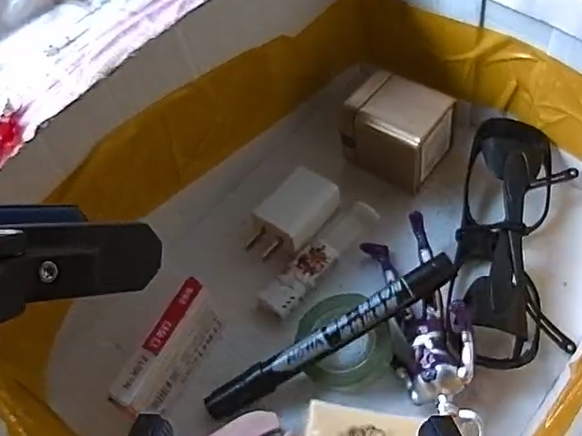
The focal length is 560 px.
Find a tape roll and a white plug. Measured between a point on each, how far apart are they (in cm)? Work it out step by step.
Tape roll: at (360, 362), depth ≈ 26.3 cm
White plug: at (289, 218), depth ≈ 30.0 cm
Difference in the image plane ≈ 7.9 cm
Depth difference = 30.0 - 26.3 = 3.7 cm
Straight-line distance = √(difference in the image plane² + depth difference²) = √(7.9² + 3.7²) = 8.7 cm
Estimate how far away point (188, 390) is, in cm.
28.3
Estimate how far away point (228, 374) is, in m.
0.284
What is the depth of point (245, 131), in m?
0.322
